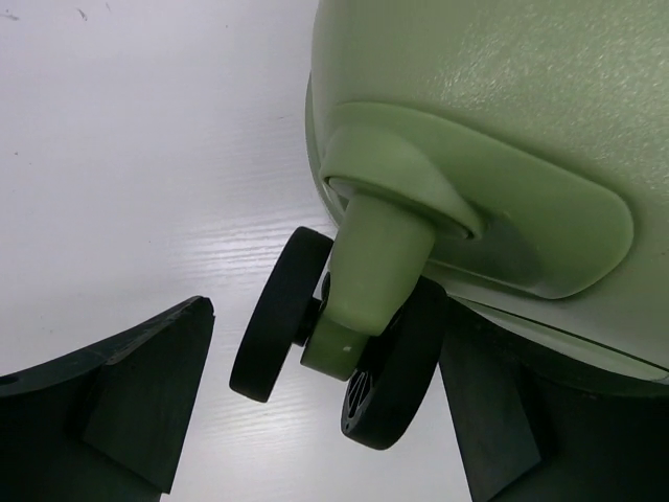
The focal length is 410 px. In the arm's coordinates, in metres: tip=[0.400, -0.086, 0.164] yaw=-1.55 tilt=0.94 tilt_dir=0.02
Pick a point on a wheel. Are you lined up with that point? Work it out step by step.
Wheel: pixel (284, 316)
Going straight down, the gripper lands at: (321, 301)
Error right in the picture ≈ -0.008 m
Error up in the picture ≈ -0.003 m
Picture right, in the arm's axes = (cos(yaw), sin(yaw)) = (cos(-1.55), sin(-1.55)) = (0.021, -1.000)
Picture up, in the arm's axes = (-sin(yaw), cos(yaw)) = (1.000, 0.021)
Move = error right × picture right + error up × picture up = -0.008 × (0.021, -1.000) + (-0.003) × (1.000, 0.021) = (-0.003, 0.008) m
New position = tip + move = (0.400, -0.086) + (-0.003, 0.008) = (0.397, -0.078) m
Distance to move = √((-0.003)² + 0.008²) = 0.009 m
Lined up (within 0.02 m)? 0.009 < 0.02, so yes
